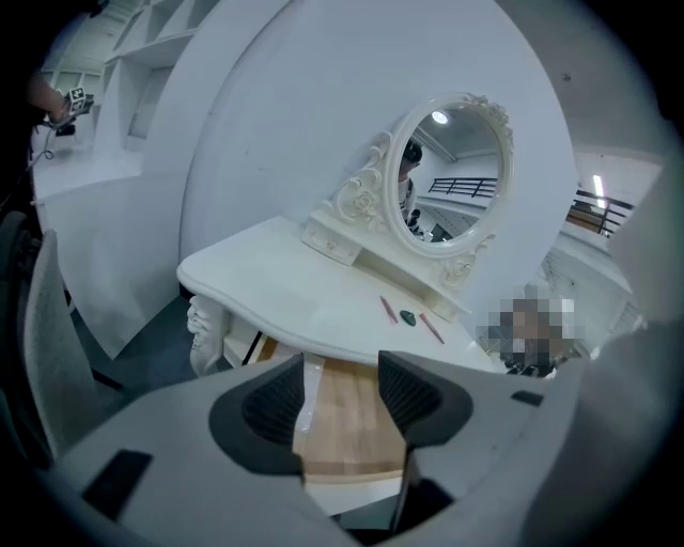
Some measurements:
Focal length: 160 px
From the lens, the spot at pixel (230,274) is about 230 mm away.
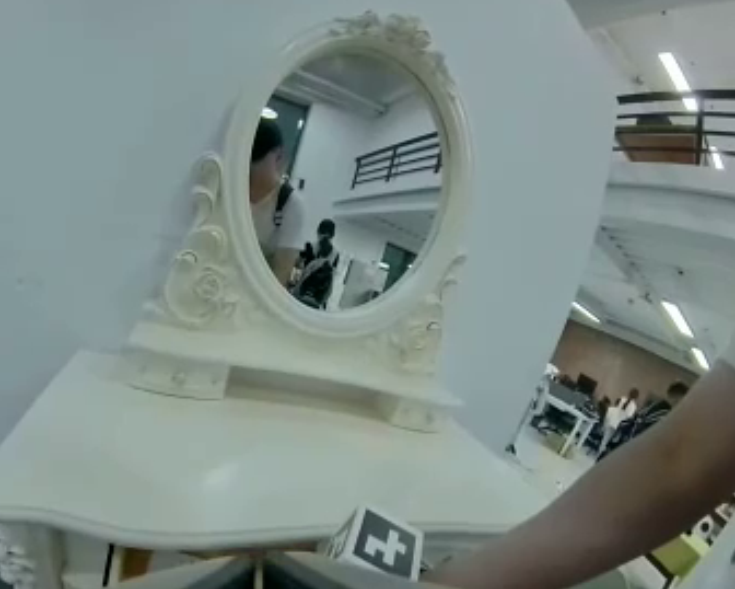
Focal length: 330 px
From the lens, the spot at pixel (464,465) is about 664 mm away.
